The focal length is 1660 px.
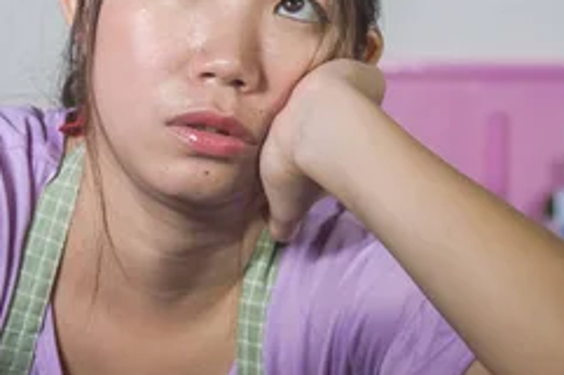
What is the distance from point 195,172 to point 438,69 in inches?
47.0

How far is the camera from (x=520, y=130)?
226cm

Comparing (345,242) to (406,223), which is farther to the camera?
(345,242)

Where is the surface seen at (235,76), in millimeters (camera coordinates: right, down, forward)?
(-31, -73, 1084)

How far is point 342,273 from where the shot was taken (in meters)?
1.21

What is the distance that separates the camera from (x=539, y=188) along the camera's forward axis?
2252mm

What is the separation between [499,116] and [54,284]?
117 centimetres

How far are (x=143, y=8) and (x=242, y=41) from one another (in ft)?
0.25

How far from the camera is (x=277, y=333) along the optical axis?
1.20m

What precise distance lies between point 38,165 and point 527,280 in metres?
0.39

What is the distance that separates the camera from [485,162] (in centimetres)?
223

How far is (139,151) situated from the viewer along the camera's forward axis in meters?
1.11

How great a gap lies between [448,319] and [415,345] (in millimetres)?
123

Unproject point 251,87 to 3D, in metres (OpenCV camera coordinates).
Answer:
(-0.02, -0.07, 1.10)

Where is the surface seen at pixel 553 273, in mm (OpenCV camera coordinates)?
(164, 52, 1027)

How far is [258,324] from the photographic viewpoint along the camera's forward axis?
3.96ft

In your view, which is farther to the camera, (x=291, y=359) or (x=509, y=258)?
(x=291, y=359)

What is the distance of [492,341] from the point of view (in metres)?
1.02

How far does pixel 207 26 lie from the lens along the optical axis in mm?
1085

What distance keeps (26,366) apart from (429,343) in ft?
0.92

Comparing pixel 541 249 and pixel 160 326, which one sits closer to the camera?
pixel 541 249
